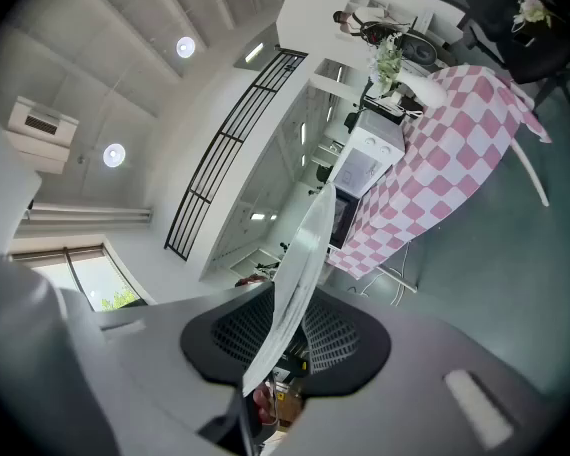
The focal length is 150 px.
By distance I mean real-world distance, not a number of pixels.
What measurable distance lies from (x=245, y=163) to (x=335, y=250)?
6.871 feet

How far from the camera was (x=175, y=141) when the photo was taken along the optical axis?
232.0 cm

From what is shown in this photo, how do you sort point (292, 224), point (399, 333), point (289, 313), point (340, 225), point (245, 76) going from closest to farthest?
point (399, 333) < point (289, 313) < point (340, 225) < point (245, 76) < point (292, 224)

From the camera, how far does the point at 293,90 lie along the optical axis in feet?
7.077

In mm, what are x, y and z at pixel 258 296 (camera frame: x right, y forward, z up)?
(-17, 90, -43)

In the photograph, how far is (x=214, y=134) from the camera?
234.6cm

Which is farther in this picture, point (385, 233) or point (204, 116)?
point (204, 116)

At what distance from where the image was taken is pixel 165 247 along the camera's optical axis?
2.600 metres

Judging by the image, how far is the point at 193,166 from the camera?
2415mm

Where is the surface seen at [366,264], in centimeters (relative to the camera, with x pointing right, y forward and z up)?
(59.0, 101.1, -27.5)

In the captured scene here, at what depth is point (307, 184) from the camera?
4424mm

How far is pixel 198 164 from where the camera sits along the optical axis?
240.7cm

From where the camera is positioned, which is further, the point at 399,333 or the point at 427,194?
the point at 427,194

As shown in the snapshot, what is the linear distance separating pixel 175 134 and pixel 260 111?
1766 mm

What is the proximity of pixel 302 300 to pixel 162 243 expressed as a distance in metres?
3.599

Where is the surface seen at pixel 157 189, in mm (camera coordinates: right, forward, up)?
(-2557, 2452, 711)

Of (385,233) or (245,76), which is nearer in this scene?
(385,233)

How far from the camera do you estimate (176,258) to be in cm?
263.6

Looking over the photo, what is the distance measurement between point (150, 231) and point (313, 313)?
3.766 meters

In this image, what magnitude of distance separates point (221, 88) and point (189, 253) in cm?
335.4

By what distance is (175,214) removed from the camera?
2.536m

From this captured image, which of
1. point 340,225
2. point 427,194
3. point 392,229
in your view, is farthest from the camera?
point 340,225

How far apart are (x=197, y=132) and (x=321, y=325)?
3.367m
